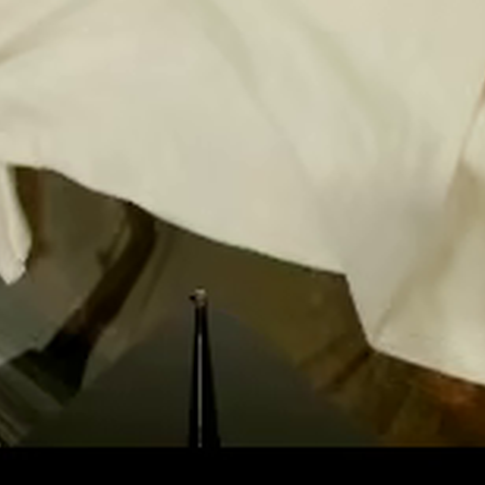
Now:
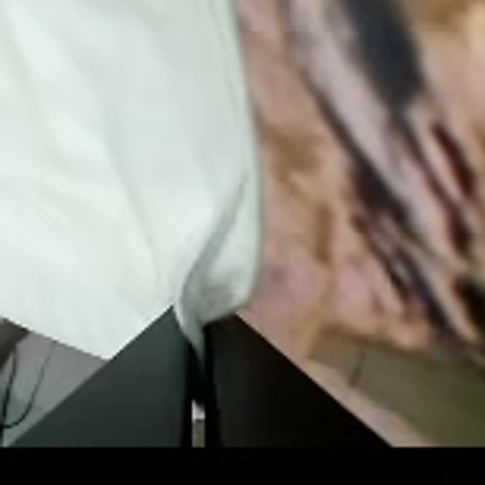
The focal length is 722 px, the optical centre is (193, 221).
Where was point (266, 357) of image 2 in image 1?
on the gripper
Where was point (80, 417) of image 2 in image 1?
on the gripper
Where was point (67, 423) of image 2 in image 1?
on the gripper
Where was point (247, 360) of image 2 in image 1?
on the gripper
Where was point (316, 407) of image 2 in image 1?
on the gripper
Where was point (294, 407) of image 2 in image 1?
on the gripper
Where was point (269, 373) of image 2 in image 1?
on the gripper
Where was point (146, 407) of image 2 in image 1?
on the gripper
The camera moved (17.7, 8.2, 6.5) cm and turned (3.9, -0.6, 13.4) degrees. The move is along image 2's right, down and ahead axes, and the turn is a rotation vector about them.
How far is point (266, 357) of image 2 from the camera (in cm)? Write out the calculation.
Same point in image 1: it moves with the camera, so can't triangulate
Estimated depth ≈ 15.7 cm
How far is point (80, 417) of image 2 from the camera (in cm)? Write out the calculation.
Same point in image 1: it moves with the camera, so can't triangulate
Estimated depth ≈ 12.9 cm
